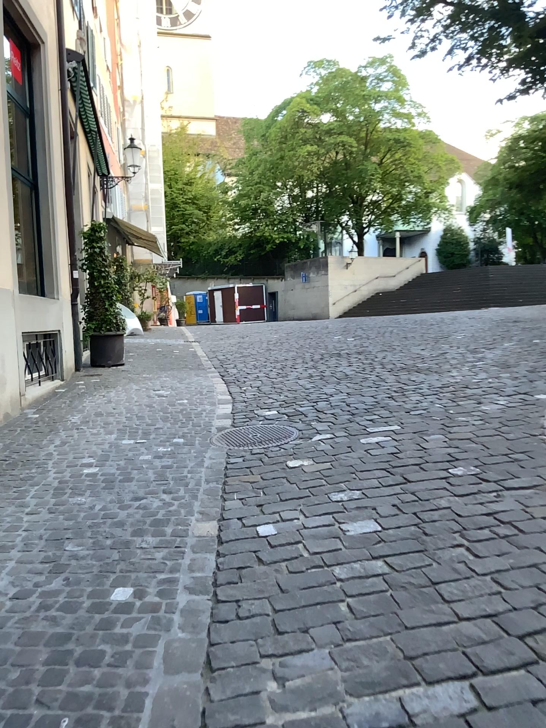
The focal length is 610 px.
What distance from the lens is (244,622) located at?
2221 mm

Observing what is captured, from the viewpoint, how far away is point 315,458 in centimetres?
418

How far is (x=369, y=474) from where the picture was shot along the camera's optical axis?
3762mm

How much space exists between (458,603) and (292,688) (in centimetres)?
77

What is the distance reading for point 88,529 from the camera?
10.1 ft

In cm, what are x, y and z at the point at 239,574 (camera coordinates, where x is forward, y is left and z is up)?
(258, 14, -93)

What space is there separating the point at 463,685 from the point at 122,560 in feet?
5.05

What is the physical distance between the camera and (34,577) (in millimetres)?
2592

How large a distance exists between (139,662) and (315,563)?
0.91 m

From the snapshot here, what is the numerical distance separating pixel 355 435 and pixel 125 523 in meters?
2.11

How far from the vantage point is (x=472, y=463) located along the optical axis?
385cm

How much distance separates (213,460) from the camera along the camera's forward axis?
421 centimetres

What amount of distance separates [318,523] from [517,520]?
0.98m

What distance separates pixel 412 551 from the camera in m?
2.70

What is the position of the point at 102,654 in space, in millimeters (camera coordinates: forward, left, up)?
(2047, 572, -1007)

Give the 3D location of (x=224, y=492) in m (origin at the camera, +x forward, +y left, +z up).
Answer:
(3.60, 0.28, -0.81)

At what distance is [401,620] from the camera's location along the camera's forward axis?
219 centimetres
